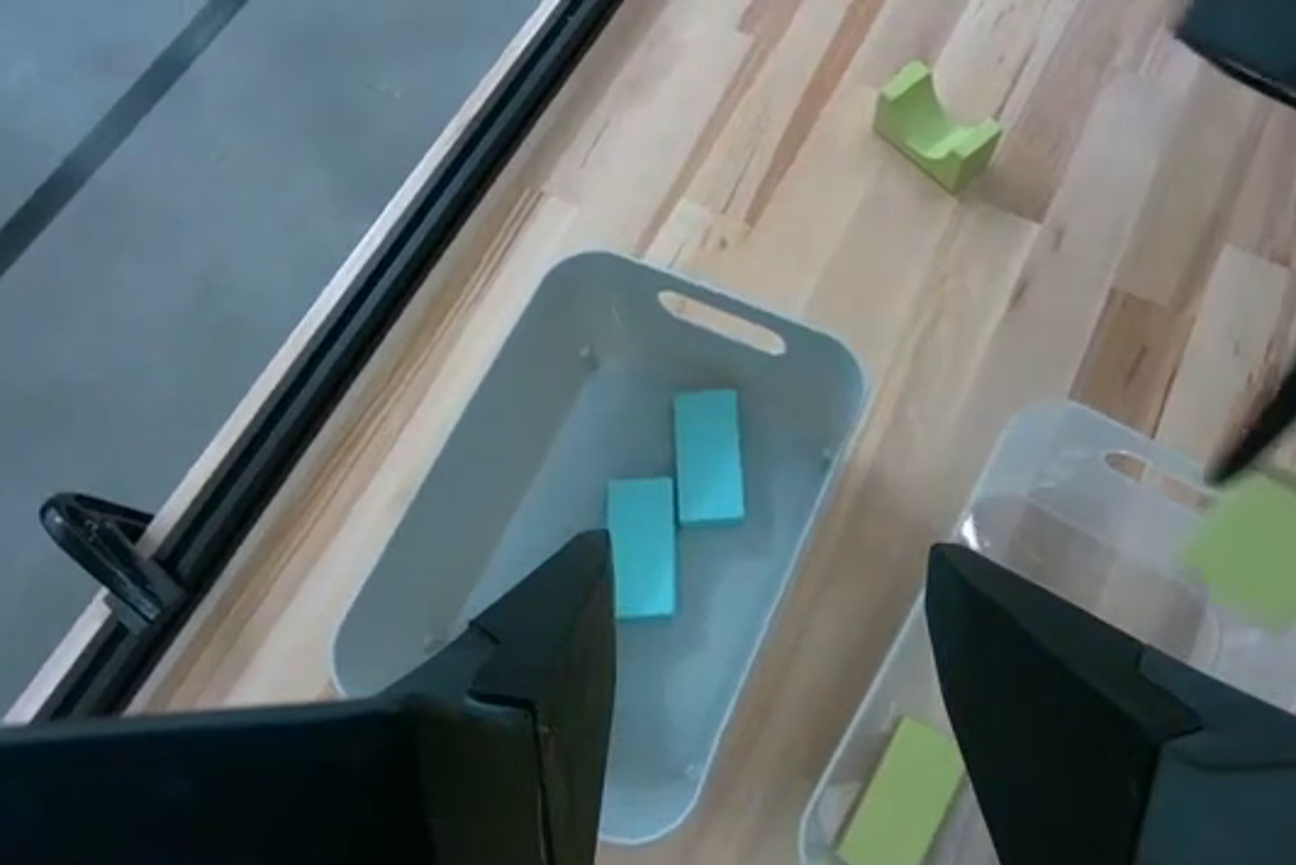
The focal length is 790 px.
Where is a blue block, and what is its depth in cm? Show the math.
Position in the image: (712, 495)
Endpoints: (705, 393), (712, 522)
Size in pixels = sqrt((712 - 705)**2 + (522 - 393)**2) = 129 px
Real size ~ 6.0 cm
Depth = focal length * real size / size in pixels = 790 * 6.0 / 129 = 36.7 cm
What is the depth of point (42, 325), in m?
1.395
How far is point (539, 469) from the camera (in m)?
0.370
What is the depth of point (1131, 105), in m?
0.436
